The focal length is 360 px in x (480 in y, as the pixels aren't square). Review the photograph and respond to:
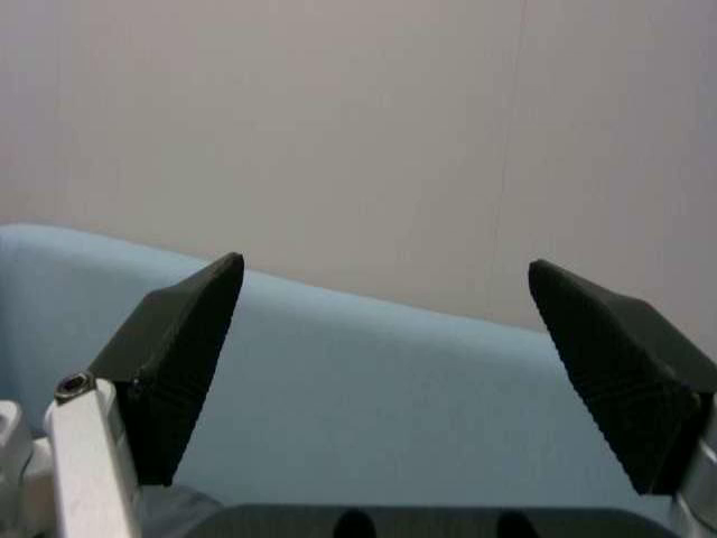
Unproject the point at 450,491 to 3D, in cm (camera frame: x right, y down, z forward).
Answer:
(9.0, 15.6, 34.1)

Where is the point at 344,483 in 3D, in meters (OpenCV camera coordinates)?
(-0.010, 0.160, 0.364)

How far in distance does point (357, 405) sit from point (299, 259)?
18.3 centimetres

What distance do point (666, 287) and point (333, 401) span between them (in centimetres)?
37.4

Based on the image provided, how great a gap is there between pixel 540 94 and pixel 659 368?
409 mm

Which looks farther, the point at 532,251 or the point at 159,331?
the point at 532,251

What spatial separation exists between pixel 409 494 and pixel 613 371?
299 mm

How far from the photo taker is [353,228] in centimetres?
46.8

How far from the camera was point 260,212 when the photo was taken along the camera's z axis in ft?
1.63

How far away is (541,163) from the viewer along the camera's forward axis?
1.370 ft

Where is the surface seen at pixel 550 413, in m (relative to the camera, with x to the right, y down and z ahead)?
(0.174, 0.095, 0.321)

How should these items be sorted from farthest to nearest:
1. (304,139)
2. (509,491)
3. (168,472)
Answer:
(304,139) > (509,491) > (168,472)

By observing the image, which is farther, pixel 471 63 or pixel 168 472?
pixel 471 63

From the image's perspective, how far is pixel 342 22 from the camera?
46.4 centimetres

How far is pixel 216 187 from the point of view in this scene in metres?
0.51

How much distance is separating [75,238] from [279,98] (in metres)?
0.31

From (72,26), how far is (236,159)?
304mm

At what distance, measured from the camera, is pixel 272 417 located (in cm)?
38.3

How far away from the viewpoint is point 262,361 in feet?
1.27

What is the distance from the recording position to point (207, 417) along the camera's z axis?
1.317 ft

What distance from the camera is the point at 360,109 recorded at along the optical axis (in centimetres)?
46.1

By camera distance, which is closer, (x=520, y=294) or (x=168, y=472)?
(x=168, y=472)

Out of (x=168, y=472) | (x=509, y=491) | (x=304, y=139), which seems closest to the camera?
(x=168, y=472)
